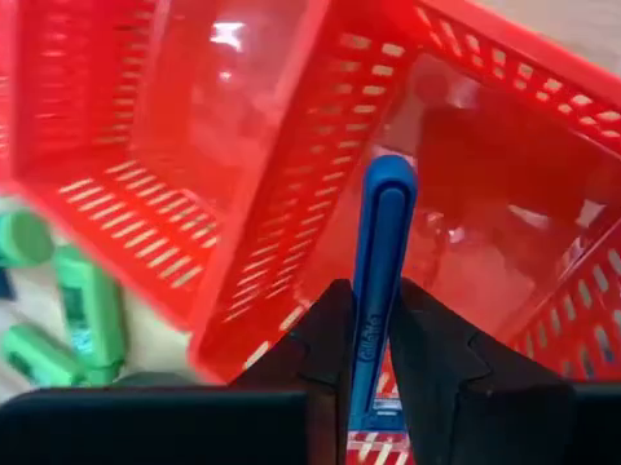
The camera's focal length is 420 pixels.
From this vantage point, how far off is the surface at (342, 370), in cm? 6.5
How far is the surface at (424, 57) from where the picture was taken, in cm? 14.0
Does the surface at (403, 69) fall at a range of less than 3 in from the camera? No.
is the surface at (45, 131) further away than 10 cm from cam Yes.
